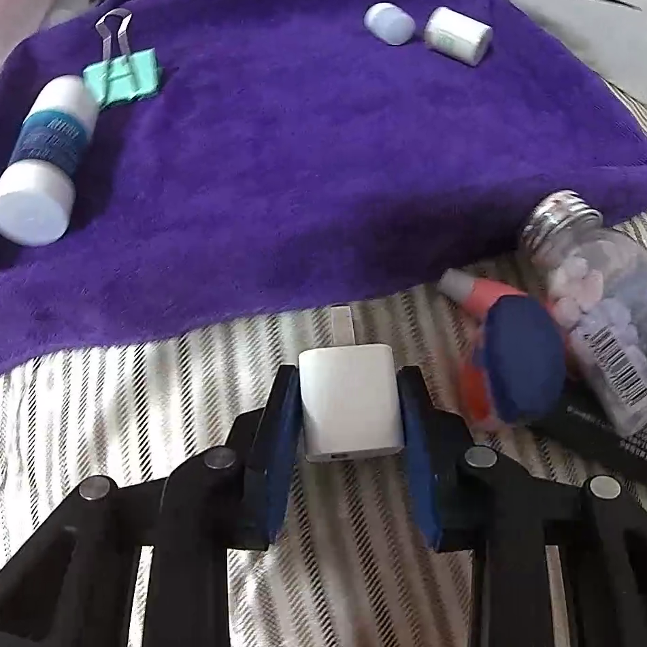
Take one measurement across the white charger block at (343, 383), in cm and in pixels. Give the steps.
Physical size ~ 2.4 cm
Edge pixels: (300, 387), (395, 379)
Apparent size = sqrt((395 - 300)**2 + (387 - 379)**2) = 95 px
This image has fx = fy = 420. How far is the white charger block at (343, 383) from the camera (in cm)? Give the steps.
Distance = focal length * physical size / apparent size = 420 * 2.4 / 95 = 10.6 cm
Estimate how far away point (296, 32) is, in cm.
23.1
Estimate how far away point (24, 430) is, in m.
0.109
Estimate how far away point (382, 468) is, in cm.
11.6
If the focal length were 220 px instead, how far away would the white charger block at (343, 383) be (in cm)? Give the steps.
Distance = focal length * physical size / apparent size = 220 * 2.4 / 95 = 5.6 cm
